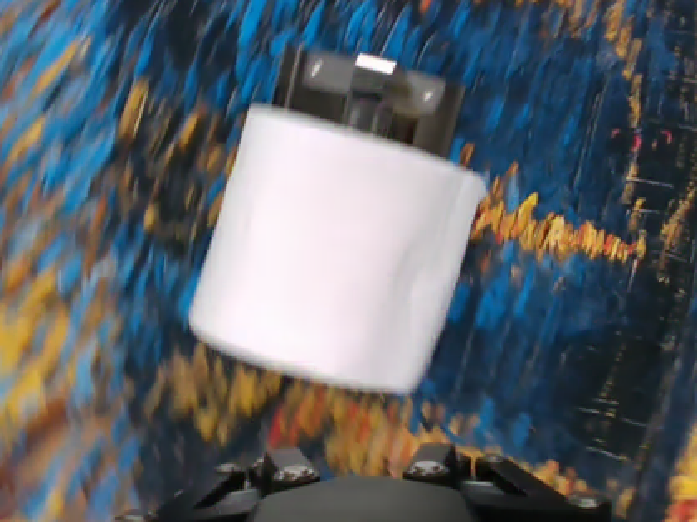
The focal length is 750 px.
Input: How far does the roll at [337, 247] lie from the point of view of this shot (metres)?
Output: 0.317 metres
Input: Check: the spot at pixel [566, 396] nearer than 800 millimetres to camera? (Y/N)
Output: Y
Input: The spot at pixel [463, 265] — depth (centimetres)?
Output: 42.5 centimetres
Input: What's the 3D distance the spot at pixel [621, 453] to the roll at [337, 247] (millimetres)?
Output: 223 millimetres
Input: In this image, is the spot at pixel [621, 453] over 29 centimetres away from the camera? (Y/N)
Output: Y
